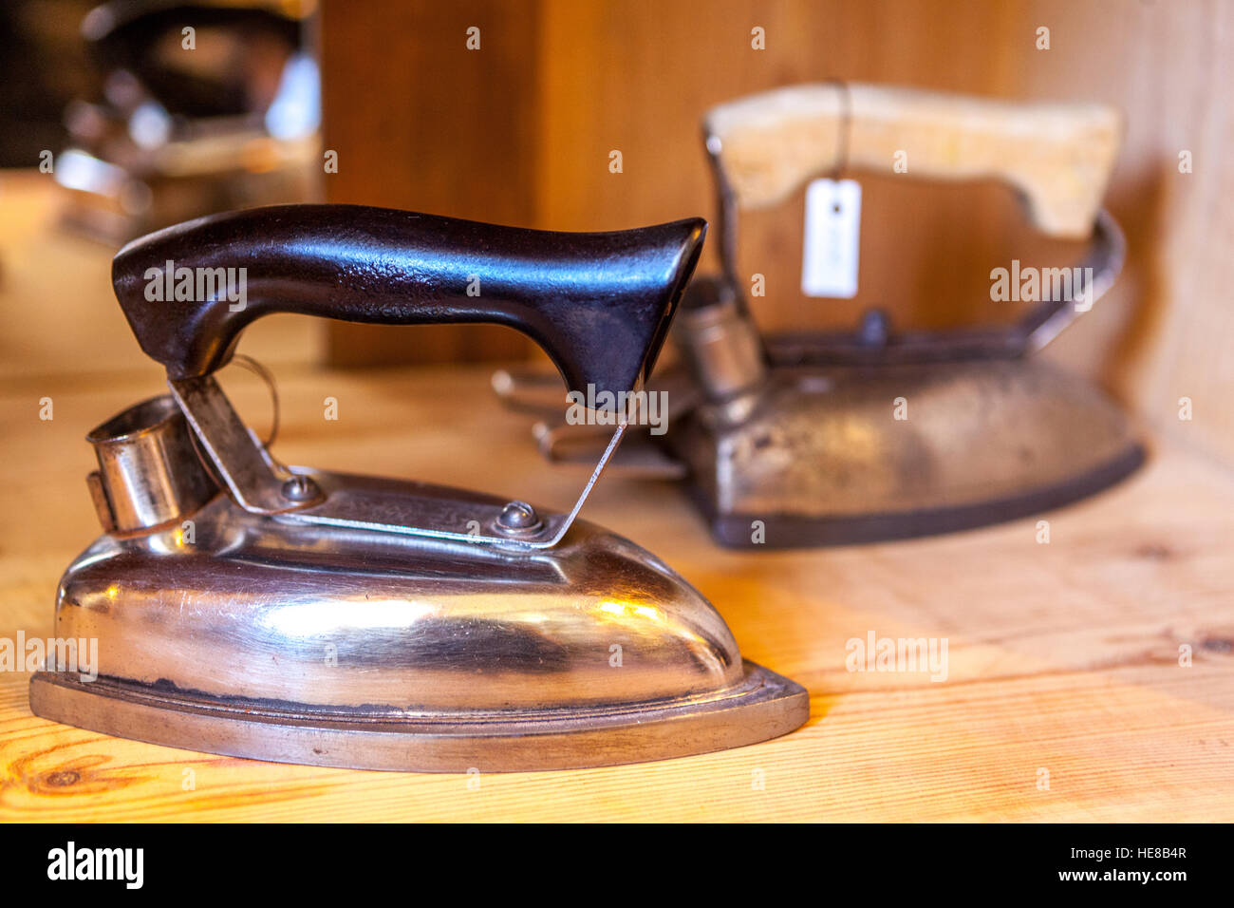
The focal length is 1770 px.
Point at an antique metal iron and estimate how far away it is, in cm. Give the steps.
Location: (387, 558)
Edges: (91, 440), (807, 699)
Size in the image = √((807 − 91)² + (699 − 440)²) = 761 px
Actual size ≈ 17.0 cm
Depth = focal length × actual size / size in the image = 1770 × 17.0 / 761 = 39.5 cm
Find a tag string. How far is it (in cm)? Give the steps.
Location: (842, 127)
Edges: (837, 179), (843, 79)
Size in the image = √((843 − 837)² + (179 − 79)²) = 100 px
Actual size ≈ 3.0 cm
Depth = focal length × actual size / size in the image = 1770 × 3.0 / 100 = 53.1 cm
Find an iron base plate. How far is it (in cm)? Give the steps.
Location: (424, 730)
Edges: (29, 706), (801, 724)
Size in the image = √((801 − 29)² + (724 − 706)²) = 772 px
Actual size ≈ 17.2 cm
Depth = focal length × actual size / size in the image = 1770 × 17.2 / 772 = 39.4 cm
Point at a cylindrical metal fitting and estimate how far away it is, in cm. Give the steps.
Location: (148, 467)
Edges: (142, 402), (155, 525)
Size in the image = √((155 − 142)² + (525 − 402)²) = 124 px
Actual size ≈ 2.9 cm
Depth = focal length × actual size / size in the image = 1770 × 2.9 / 124 = 41.4 cm
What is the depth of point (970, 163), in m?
0.55
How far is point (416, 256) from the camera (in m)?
0.39
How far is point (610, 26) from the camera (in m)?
0.65
